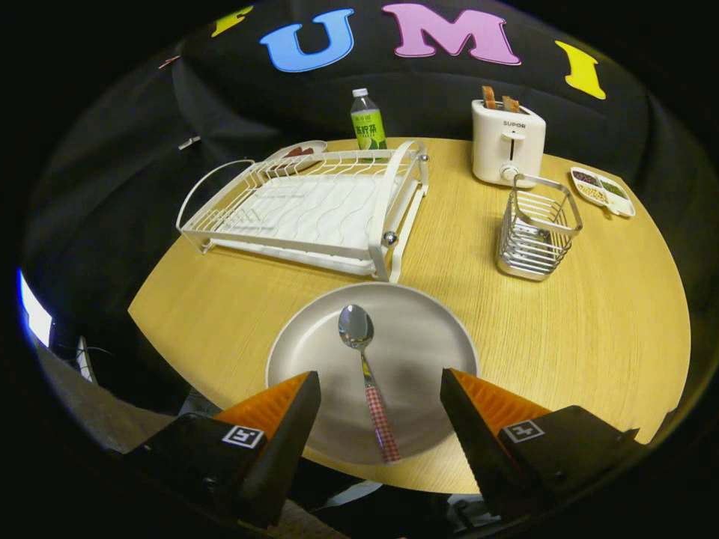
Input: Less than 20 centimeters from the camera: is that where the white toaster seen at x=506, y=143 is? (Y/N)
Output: N
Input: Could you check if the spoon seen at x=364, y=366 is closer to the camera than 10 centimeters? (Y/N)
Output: N
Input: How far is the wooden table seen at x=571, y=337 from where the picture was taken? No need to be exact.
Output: about 18 centimeters
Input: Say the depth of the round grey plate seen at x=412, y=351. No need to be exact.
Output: about 22 centimeters
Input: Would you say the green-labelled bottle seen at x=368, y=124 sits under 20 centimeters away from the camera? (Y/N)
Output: N
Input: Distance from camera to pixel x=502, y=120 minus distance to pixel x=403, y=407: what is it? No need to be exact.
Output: about 8 centimeters
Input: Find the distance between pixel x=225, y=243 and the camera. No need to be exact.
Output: about 40 centimeters
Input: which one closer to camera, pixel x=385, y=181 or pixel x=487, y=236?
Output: pixel x=385, y=181
